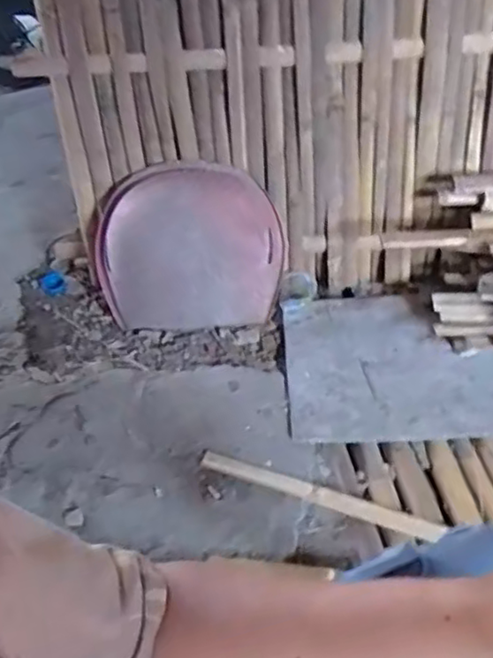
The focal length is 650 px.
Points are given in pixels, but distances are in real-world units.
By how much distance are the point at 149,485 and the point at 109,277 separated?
1.887 ft

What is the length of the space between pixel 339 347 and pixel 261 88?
0.629m

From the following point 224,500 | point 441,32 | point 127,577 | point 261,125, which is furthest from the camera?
point 261,125

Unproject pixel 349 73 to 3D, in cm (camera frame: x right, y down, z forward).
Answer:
(23.0, -57.1, 144.3)

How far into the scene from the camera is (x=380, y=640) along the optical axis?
373 millimetres

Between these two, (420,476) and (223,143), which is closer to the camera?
(420,476)

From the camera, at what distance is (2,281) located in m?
1.767

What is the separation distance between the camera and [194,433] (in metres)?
1.356

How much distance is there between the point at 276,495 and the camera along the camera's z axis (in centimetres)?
125.6

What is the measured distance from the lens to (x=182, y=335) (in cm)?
162.3

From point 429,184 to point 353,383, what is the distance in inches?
20.41

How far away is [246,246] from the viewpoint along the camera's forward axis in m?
1.570

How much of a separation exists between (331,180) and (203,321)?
46.5 centimetres

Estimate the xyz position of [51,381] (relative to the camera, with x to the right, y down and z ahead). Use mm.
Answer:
(-439, 117, 1480)

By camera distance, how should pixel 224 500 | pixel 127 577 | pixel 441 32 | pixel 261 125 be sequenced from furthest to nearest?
pixel 261 125 > pixel 441 32 > pixel 224 500 > pixel 127 577

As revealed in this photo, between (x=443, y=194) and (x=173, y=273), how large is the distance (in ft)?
2.189

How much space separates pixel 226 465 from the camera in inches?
51.13

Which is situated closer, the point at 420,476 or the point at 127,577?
the point at 127,577

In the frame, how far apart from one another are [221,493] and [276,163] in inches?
31.26

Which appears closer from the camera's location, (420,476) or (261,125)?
(420,476)

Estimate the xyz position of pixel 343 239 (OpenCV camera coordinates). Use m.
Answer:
(0.245, -0.226, 1.650)

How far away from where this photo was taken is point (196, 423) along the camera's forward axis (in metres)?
1.378

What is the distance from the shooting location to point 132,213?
1.552 meters
